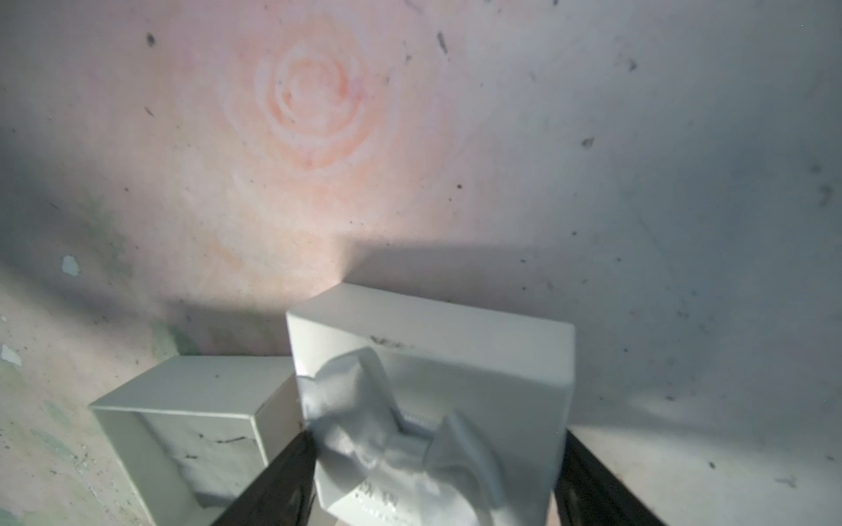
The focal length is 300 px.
To get my fingers lined up with the silver bow at pixel (416, 470), which way and how far do I move sideways?

Roughly 0.3 cm to the left.

